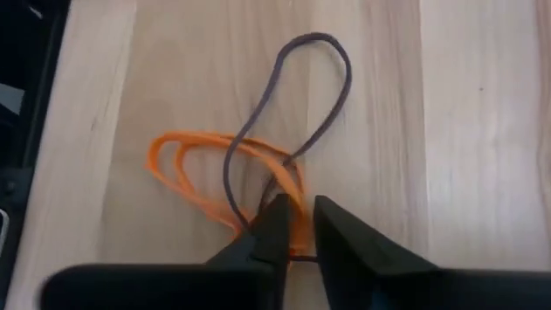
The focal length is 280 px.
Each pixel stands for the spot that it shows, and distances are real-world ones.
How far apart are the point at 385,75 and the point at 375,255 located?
83mm

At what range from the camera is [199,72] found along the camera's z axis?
0.448ft

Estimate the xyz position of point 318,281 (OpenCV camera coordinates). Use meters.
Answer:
(0.016, 0.048, 0.107)

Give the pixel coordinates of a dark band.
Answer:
(293, 103)

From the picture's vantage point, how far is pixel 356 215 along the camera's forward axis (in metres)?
0.110

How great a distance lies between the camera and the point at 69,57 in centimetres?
15.5

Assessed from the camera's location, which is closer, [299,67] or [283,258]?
[283,258]

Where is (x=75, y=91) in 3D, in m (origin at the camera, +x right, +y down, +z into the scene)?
(-0.106, -0.034, 0.149)

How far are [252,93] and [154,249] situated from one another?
81mm

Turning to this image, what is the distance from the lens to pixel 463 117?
109 millimetres

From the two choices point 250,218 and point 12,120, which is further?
point 12,120

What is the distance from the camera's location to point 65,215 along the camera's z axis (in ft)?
0.443

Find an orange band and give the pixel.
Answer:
(202, 174)

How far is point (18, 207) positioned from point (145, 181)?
0.067m

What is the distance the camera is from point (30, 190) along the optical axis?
141 millimetres

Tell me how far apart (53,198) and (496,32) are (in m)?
0.212

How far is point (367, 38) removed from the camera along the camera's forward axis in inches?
4.85

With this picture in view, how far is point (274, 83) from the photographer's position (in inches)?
5.02
